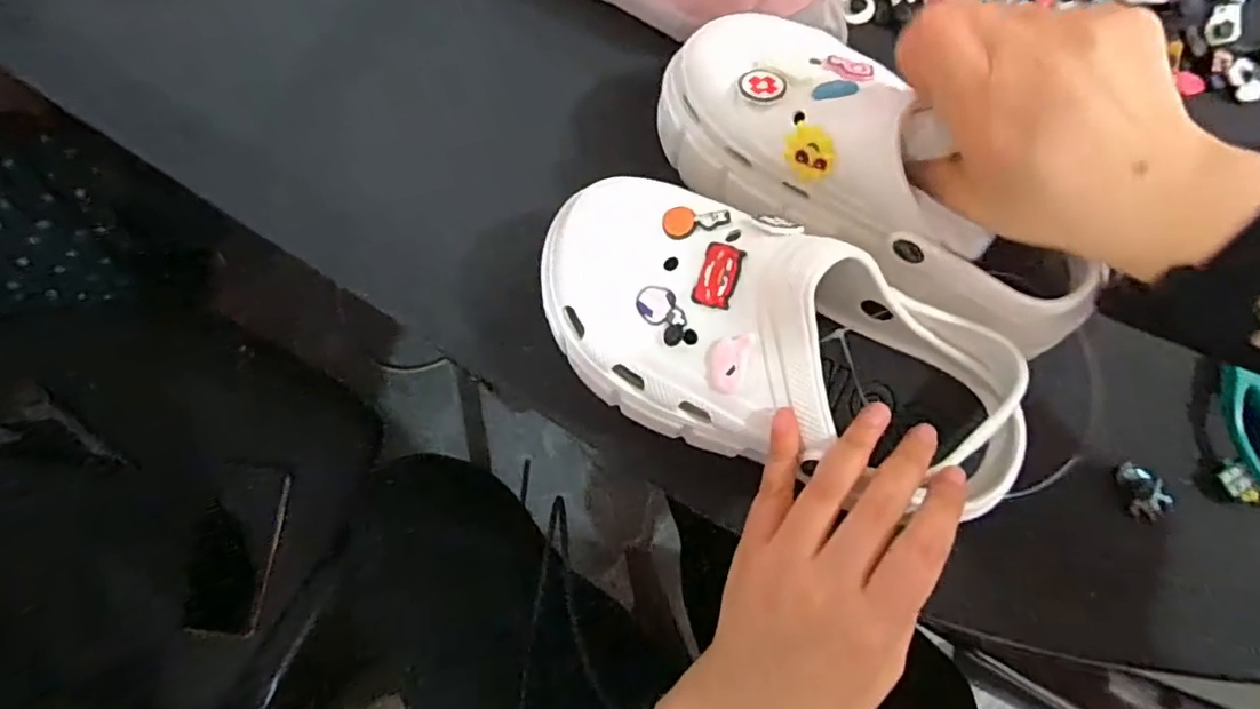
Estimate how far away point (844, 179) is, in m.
0.28
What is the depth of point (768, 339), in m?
0.27
